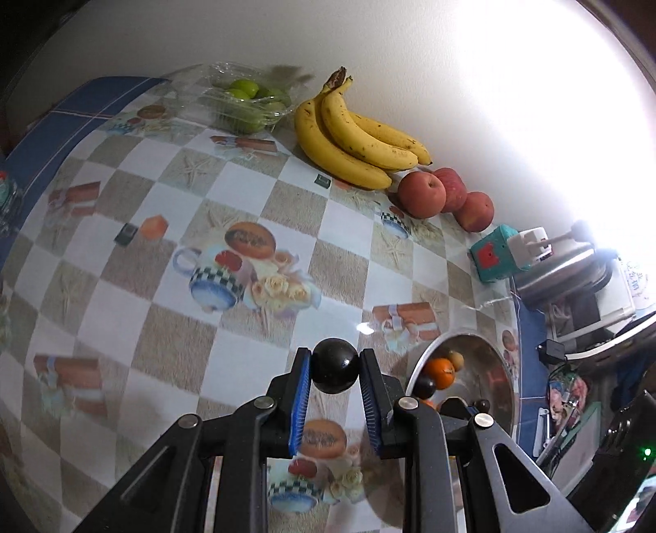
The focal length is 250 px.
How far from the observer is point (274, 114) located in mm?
263

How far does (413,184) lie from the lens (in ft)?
1.063

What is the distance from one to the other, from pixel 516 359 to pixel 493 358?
140mm

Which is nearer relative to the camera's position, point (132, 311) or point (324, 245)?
point (132, 311)

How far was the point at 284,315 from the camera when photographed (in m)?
0.228

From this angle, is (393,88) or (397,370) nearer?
(397,370)

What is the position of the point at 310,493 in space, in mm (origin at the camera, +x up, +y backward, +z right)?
(-185, -172, -20)

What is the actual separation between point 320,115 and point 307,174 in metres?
0.090

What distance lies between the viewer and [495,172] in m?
0.389

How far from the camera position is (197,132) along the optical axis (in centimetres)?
25.7

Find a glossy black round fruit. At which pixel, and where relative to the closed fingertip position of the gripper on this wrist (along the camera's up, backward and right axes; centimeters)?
[335,365], offset (0.0, 1.9, 0.2)

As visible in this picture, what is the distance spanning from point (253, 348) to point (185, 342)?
0.061 metres

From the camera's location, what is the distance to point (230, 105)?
24.4cm

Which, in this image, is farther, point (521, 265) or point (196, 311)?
point (521, 265)

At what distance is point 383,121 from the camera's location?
0.353 meters

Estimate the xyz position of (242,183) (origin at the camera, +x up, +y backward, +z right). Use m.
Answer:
(0.120, -0.257, -0.103)

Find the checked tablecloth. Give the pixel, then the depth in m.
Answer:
[254,193], 0.260 m

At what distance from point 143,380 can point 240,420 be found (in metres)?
0.160

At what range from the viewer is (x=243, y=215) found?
9.65 inches
